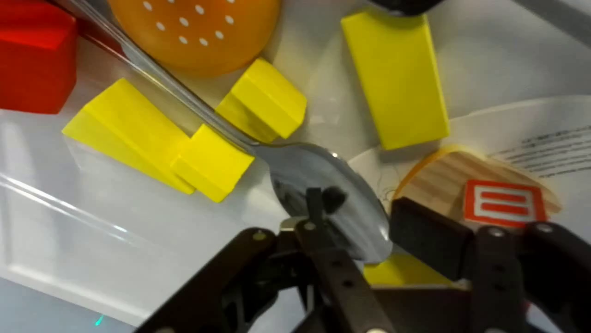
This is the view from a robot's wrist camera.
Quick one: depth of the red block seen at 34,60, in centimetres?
14.6
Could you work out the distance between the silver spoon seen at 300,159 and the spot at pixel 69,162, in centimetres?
15.5
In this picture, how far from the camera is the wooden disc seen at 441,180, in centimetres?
16.5
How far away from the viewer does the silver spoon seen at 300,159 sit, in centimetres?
16.3
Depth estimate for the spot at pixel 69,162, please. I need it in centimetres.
21.4
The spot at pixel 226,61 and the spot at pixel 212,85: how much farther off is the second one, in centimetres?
2.2
